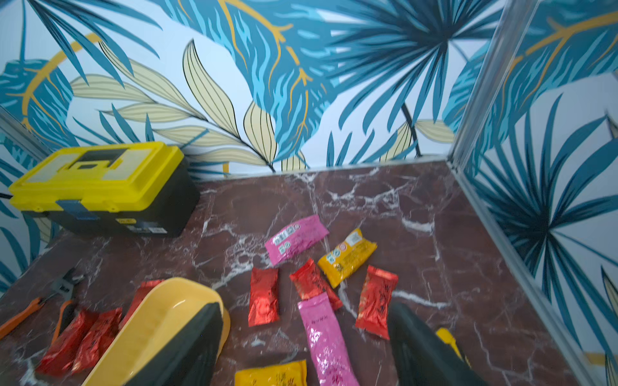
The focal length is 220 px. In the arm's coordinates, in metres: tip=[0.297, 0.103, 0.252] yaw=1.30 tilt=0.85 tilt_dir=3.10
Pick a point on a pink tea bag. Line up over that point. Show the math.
Pink tea bag: at (327, 344)
Where the gripper would land: (347, 288)
Error right in the picture ≈ -0.030 m
Error up in the picture ≈ -0.067 m
Picture right, in the arm's axes = (cos(yaw), sin(yaw)) = (cos(1.30), sin(1.30)) = (0.267, 0.964)
Picture up, in the arm's axes = (-sin(yaw), cos(yaw)) = (-0.964, 0.267)
Move = error right × picture right + error up × picture up = -0.030 × (0.267, 0.964) + (-0.067) × (-0.964, 0.267) = (0.057, -0.047) m
Goal = tip + move = (0.297, 0.103) + (0.057, -0.047) = (0.354, 0.056) m
Distance to move = √(0.057² + (-0.047)²) = 0.074 m
Lined up before the move (within 0.02 m)? 0.074 ≥ 0.02, so no
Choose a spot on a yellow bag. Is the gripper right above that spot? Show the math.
Yellow bag: at (342, 261)
Where the gripper would land: (347, 288)
Error right in the picture ≈ -0.007 m
Error up in the picture ≈ 0.036 m
Picture right, in the arm's axes = (cos(yaw), sin(yaw)) = (cos(1.30), sin(1.30)) = (0.267, 0.964)
Picture up, in the arm's axes = (-sin(yaw), cos(yaw)) = (-0.964, 0.267)
Move = error right × picture right + error up × picture up = -0.007 × (0.267, 0.964) + 0.036 × (-0.964, 0.267) = (-0.037, 0.003) m
Goal = tip + move = (0.297, 0.103) + (-0.037, 0.003) = (0.260, 0.106) m
Distance to move = √((-0.037)² + 0.003²) = 0.037 m
Lined up (within 0.02 m)? 0.037 ≥ 0.02, so no
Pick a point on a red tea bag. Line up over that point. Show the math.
Red tea bag: at (380, 280)
Where the gripper would land: (347, 288)
Error right in the picture ≈ 0.051 m
Error up in the picture ≈ 0.011 m
Picture right, in the arm's axes = (cos(yaw), sin(yaw)) = (cos(1.30), sin(1.30)) = (0.267, 0.964)
Picture up, in the arm's axes = (-sin(yaw), cos(yaw)) = (-0.964, 0.267)
Move = error right × picture right + error up × picture up = 0.051 × (0.267, 0.964) + 0.011 × (-0.964, 0.267) = (0.003, 0.052) m
Goal = tip + move = (0.297, 0.103) + (0.003, 0.052) = (0.300, 0.155) m
Distance to move = √(0.003² + 0.052²) = 0.052 m
Lined up before the move (within 0.02 m)? 0.052 ≥ 0.02, so no
